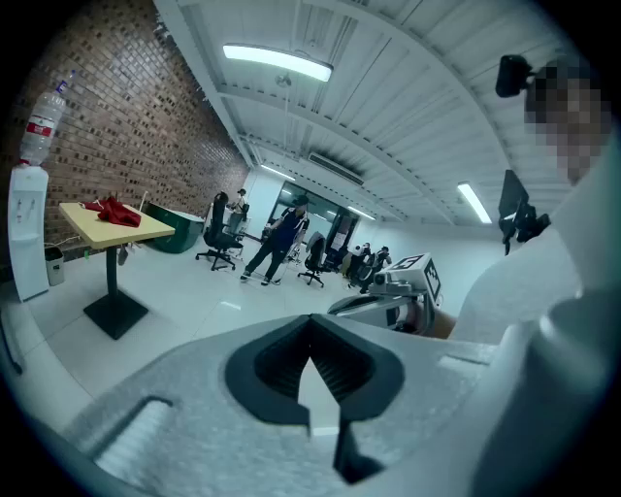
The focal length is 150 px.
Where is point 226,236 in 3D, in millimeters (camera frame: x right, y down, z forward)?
(-1329, -137, 2140)

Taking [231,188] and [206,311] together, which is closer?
[206,311]

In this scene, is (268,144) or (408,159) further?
(268,144)

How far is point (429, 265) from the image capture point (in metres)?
0.182

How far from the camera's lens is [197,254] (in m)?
2.023

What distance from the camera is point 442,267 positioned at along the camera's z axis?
2903mm

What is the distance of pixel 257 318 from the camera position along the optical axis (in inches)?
59.39

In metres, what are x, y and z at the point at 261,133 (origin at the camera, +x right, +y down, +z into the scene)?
(-1.230, -2.817, 3.070)

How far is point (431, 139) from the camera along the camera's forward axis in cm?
143.1

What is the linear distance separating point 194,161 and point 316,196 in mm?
3413

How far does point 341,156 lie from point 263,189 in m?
2.683

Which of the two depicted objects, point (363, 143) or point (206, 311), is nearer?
point (206, 311)

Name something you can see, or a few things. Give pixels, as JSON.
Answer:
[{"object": "cloth", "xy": [114, 210]}]

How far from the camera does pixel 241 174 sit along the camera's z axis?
443.5 cm

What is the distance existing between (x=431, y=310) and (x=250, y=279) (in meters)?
2.524

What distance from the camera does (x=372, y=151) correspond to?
221.0cm

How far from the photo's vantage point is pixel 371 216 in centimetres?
457.7

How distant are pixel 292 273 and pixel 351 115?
3375 mm
